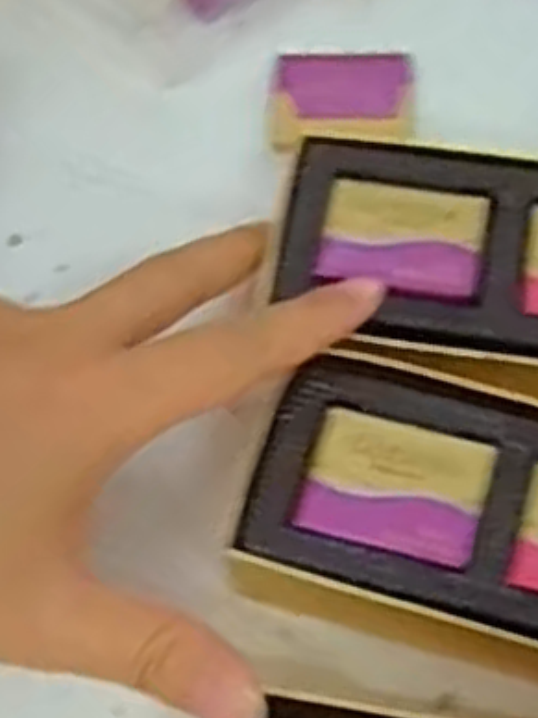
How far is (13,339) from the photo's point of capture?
26.3 cm

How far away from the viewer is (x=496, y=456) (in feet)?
0.919

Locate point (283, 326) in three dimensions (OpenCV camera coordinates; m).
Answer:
(0.003, -0.007, 0.278)

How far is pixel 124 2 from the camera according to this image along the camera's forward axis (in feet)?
1.280

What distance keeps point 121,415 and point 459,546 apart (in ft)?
0.261

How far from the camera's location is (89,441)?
0.256 m

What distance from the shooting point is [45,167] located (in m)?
0.363

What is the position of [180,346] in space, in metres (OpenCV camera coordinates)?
(-0.019, -0.002, 0.269)

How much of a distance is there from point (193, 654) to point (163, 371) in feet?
0.199

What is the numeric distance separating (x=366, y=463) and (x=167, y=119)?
138mm

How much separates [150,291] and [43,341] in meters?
0.036

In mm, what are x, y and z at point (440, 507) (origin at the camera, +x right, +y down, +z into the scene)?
(39, 34, 275)

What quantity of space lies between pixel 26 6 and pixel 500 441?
0.693 feet

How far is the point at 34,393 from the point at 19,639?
0.162ft

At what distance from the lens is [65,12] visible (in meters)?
0.388

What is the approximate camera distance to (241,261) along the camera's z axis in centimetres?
31.1

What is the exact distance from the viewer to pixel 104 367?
0.264m

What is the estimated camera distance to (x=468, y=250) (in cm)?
30.5
